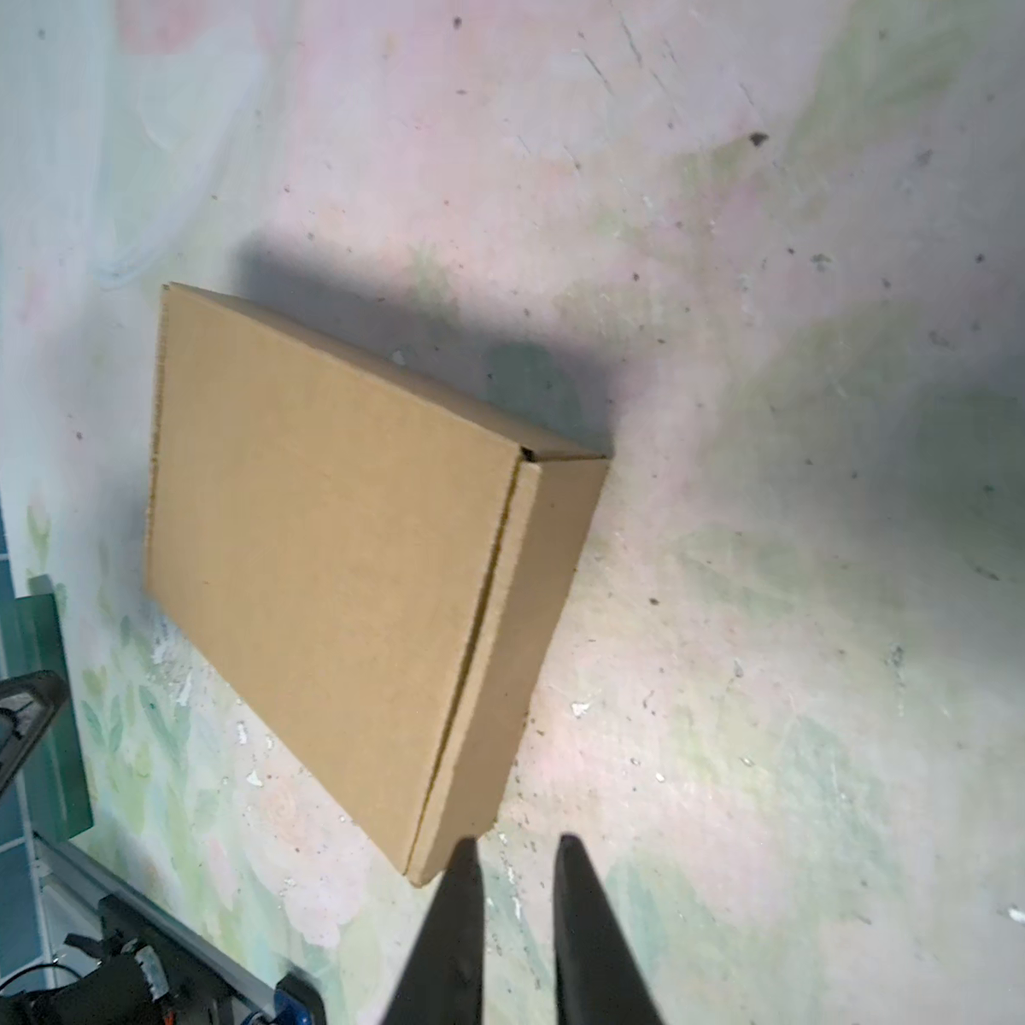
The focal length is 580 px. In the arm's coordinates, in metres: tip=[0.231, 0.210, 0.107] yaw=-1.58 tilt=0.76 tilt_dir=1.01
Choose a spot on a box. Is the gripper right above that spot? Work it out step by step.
Box: at (368, 521)
Where the gripper would land: (706, 697)
Gap right in the picture ~ -0.093 m
Gap up in the picture ~ 0.045 m
Picture right, in the arm's axes = (cos(yaw), sin(yaw)) = (cos(-1.58), sin(-1.58)) = (-0.009, -1.000)
Picture up, in the arm's axes = (-sin(yaw), cos(yaw)) = (1.000, -0.009)
Move = gap right * picture right + gap up * picture up = -0.093 * (-0.009, -1.000) + 0.045 * (1.000, -0.009) = (0.046, 0.093) m
New position = tip + move = (0.231, 0.210) + (0.046, 0.093) = (0.277, 0.303) m
Length of the move = sqrt(0.046**2 + 0.093**2) = 0.104 m
Lined up (within 0.02 m)? 0.104 >= 0.02, so no
